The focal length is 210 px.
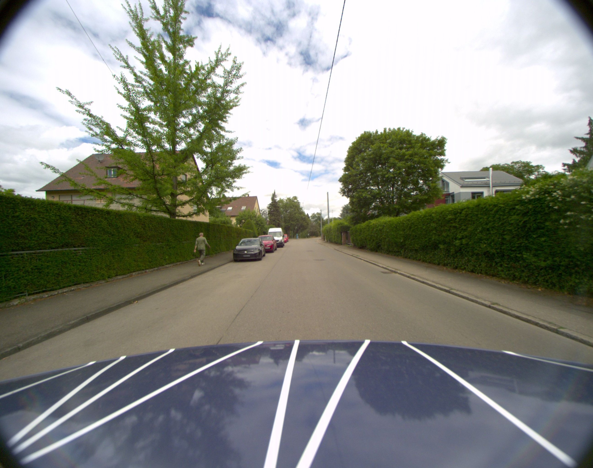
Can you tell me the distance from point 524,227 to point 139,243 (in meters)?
12.0

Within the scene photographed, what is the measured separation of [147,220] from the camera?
8.46m

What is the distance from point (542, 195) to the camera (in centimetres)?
461

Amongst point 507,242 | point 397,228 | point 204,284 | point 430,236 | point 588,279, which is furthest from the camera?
point 397,228

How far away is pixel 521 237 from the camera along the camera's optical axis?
503cm

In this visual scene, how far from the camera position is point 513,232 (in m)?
5.23

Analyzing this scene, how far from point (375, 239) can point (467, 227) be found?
8050mm

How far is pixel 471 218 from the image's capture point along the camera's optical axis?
6.48 metres

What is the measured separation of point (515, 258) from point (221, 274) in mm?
10114

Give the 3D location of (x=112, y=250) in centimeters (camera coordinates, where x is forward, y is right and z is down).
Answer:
(697, -619, 46)

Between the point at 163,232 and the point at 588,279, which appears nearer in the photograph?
the point at 588,279

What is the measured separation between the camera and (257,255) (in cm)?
1279

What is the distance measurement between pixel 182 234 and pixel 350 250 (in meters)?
14.6

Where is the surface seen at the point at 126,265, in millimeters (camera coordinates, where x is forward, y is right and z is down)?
(7536, -6208, 1058)

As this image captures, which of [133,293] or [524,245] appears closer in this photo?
[524,245]

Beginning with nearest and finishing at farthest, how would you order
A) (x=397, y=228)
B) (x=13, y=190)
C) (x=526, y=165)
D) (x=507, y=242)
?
(x=507, y=242) → (x=397, y=228) → (x=13, y=190) → (x=526, y=165)

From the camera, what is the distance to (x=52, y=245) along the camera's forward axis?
17.3ft

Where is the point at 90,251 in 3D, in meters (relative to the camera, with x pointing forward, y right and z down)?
(6.28, -6.23, 0.45)

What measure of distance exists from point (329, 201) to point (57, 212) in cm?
3489

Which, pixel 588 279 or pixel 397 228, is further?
pixel 397 228

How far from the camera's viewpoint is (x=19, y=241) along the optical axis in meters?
4.62

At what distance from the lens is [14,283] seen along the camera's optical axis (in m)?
4.58

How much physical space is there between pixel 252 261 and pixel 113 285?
7276mm
